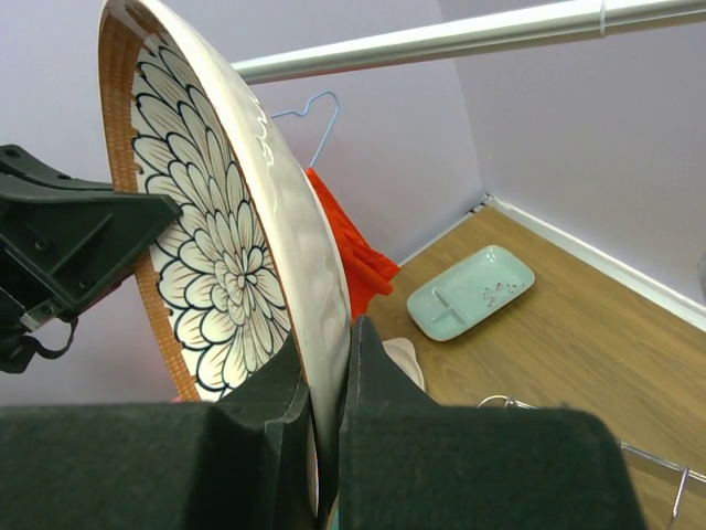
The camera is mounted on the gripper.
Question: What's the span of the pale green divided tray at pixel (472, 293) along its longest direction?
[1] 22.0 centimetres
[2] 103.4 centimetres
[3] 224.0 centimetres
[4] 47.7 centimetres
Answer: [1] 22.0 centimetres

Question: Estimate the distance that separates the brown-rimmed white floral plate at pixel (210, 254) and the pale green divided tray at pixel (472, 293).
[1] 64.0 centimetres
[2] 31.3 centimetres
[3] 15.3 centimetres
Answer: [1] 64.0 centimetres

Question: which of the pale green divided tray at pixel (472, 293) and the brown-rimmed white floral plate at pixel (210, 254) does the camera see from farther away
[1] the brown-rimmed white floral plate
[2] the pale green divided tray
Answer: [2] the pale green divided tray

